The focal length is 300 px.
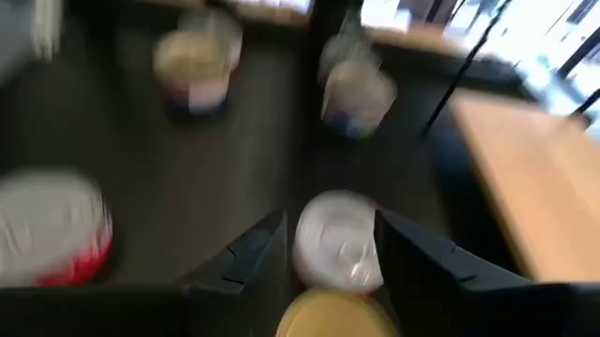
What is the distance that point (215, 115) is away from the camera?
347 mm

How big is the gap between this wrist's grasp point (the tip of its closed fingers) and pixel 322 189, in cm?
20.2

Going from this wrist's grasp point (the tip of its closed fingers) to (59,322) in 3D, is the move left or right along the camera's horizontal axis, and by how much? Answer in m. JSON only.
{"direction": "left", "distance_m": 0.039}

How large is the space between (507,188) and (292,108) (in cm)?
25.2

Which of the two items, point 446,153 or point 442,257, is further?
point 446,153

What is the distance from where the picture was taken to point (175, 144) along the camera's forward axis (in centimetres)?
31.0

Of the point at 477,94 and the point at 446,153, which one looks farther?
the point at 477,94

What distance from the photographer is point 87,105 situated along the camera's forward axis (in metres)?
0.320

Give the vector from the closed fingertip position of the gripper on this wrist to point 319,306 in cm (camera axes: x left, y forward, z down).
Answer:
(0.0, 11.9, 8.5)

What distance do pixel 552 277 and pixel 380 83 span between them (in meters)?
0.259

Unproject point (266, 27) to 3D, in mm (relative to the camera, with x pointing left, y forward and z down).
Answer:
(61, 485, -226)

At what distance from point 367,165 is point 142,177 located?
0.760ft

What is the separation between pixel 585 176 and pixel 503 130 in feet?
0.316

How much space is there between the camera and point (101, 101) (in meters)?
0.327

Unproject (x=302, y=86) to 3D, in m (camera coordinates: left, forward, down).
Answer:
(0.003, 0.413, -0.111)

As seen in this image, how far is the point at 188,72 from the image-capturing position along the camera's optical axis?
32.7cm

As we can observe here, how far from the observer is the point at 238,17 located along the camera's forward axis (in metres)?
0.473

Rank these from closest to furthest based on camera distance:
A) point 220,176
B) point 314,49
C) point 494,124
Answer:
point 220,176 < point 494,124 < point 314,49

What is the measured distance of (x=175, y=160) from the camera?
0.978ft

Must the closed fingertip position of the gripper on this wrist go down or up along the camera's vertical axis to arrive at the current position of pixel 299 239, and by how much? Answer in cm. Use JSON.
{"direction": "down", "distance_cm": 3.8}

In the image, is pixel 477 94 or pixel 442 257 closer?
pixel 442 257

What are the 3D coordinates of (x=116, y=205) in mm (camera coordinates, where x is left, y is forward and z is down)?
(161, 258, 31)

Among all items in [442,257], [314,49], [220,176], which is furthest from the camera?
[314,49]

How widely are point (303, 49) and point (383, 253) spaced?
44.0 cm

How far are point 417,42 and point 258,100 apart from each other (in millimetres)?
318

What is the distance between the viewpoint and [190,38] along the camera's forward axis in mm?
361

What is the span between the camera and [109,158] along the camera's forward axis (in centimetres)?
28.5
